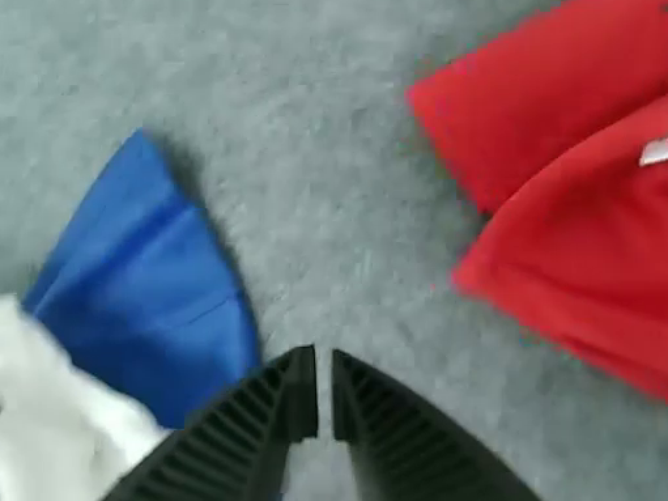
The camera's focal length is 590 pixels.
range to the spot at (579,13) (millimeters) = 202
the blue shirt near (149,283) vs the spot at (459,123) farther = blue shirt near (149,283)
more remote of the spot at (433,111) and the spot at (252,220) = spot at (252,220)
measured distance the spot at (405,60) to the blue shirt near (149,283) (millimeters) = 138
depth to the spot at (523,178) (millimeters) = 205
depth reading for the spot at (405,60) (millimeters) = 235
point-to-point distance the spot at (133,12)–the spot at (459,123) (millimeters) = 158
